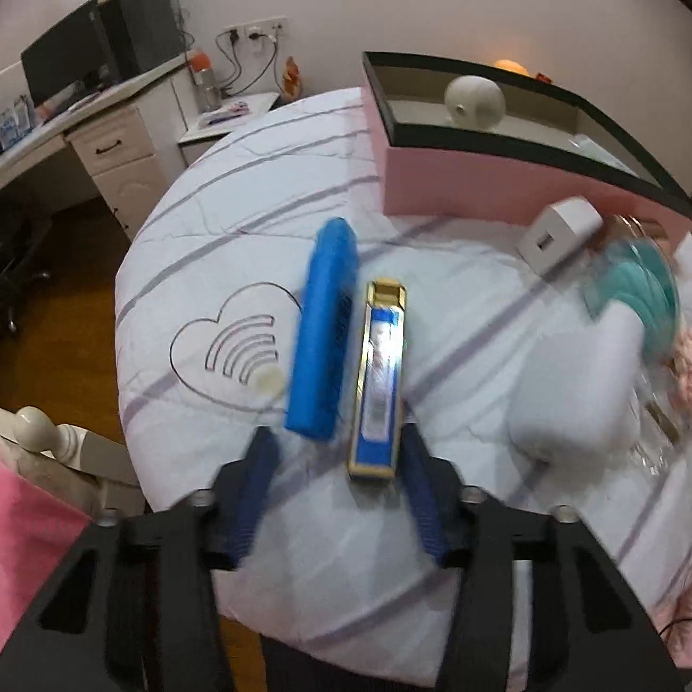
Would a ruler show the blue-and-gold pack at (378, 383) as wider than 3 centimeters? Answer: no
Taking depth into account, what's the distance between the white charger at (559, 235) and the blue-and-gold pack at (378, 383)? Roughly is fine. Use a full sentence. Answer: The direct distance between the white charger at (559, 235) and the blue-and-gold pack at (378, 383) works out to 12 centimeters.
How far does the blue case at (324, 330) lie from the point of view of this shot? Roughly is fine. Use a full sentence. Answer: The estimated depth of the blue case at (324, 330) from the camera is 12 centimeters.
